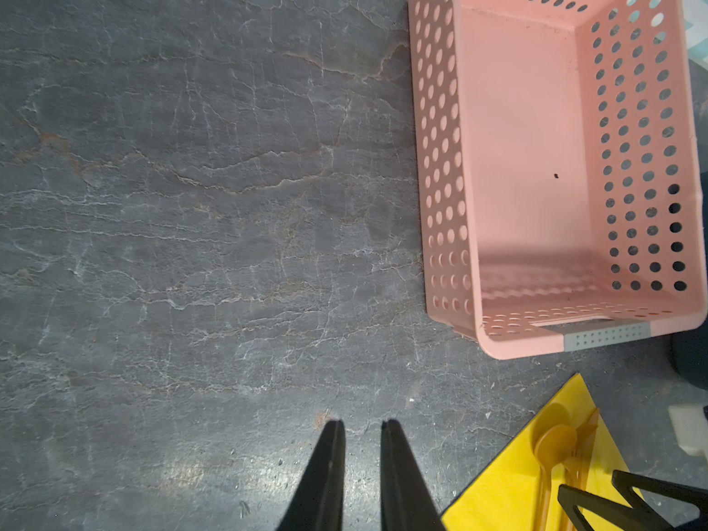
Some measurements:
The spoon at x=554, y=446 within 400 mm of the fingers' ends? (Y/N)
Y

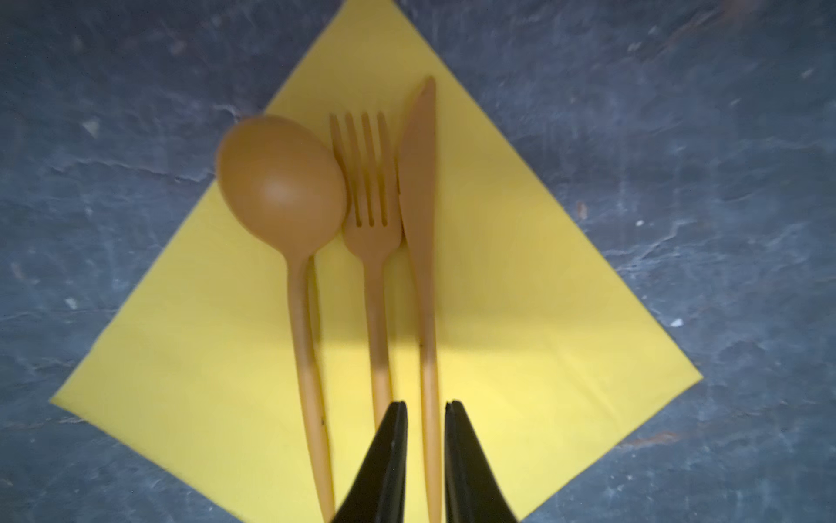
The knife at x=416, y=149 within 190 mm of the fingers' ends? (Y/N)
Y

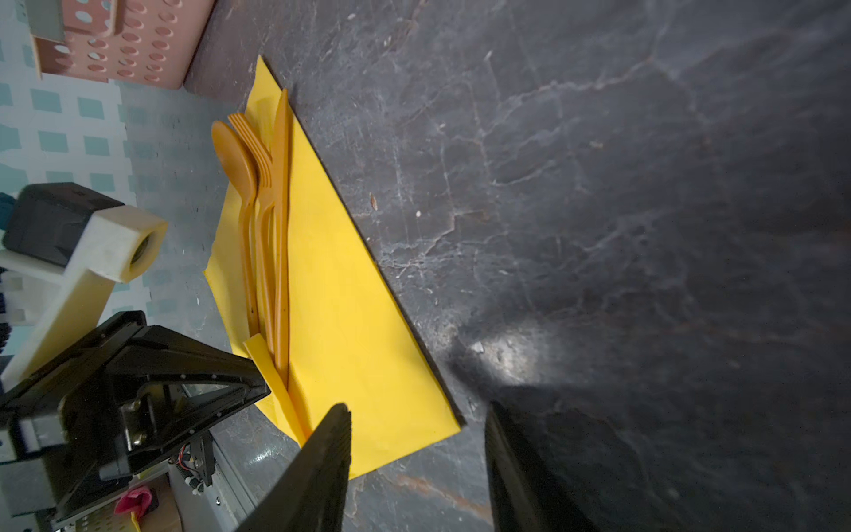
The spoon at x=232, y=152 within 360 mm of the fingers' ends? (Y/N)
Y

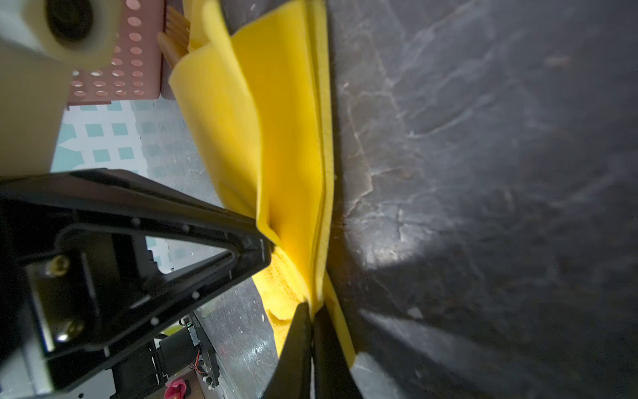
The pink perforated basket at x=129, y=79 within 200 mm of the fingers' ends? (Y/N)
N

